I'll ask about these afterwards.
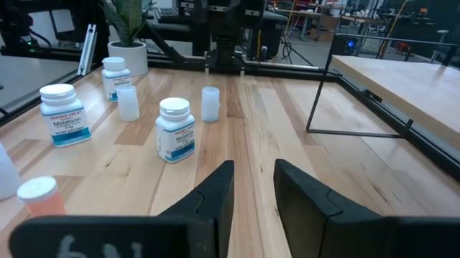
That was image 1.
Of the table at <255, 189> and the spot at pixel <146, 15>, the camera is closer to the table at <255, 189>.
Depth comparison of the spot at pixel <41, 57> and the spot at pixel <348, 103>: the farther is the spot at pixel <41, 57>.
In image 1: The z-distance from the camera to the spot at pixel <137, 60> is 26.1 inches.
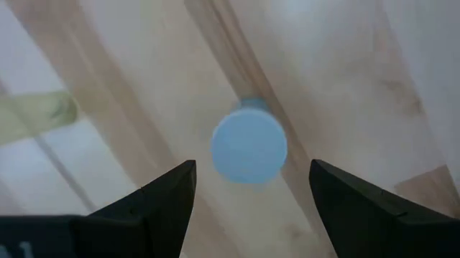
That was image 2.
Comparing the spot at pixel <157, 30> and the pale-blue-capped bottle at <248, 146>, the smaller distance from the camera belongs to the pale-blue-capped bottle at <248, 146>.
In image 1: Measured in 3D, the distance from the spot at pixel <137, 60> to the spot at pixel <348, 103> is 23.7 inches.
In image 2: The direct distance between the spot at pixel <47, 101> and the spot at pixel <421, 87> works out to 8.5 inches.
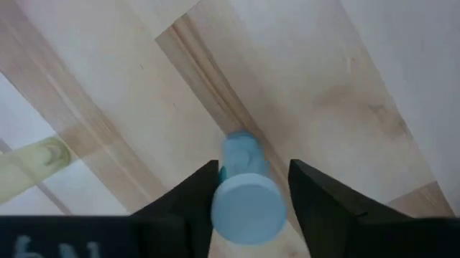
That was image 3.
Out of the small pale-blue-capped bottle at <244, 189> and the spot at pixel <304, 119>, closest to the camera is the small pale-blue-capped bottle at <244, 189>.
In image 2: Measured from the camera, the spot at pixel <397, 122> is 5.0 inches away.
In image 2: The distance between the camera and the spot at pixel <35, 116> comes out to 5.8 inches.
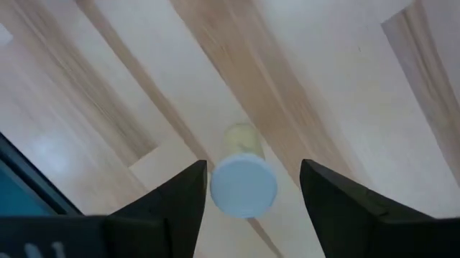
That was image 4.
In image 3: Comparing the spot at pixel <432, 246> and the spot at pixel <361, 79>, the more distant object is the spot at pixel <361, 79>.
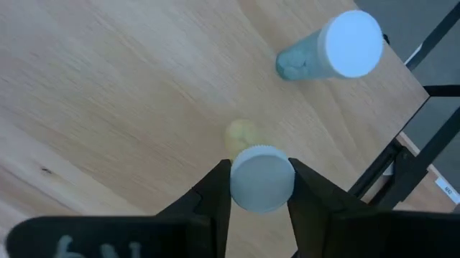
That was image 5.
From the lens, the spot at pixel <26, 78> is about 4.9 inches away.
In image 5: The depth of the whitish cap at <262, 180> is 3.5 inches.
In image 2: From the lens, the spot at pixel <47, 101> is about 5.6 inches away.
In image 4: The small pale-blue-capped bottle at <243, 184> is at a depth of 3.5 inches.
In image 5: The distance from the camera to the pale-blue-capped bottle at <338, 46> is 3.5 inches.
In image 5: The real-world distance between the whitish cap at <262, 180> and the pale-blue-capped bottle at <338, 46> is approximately 2.3 inches.
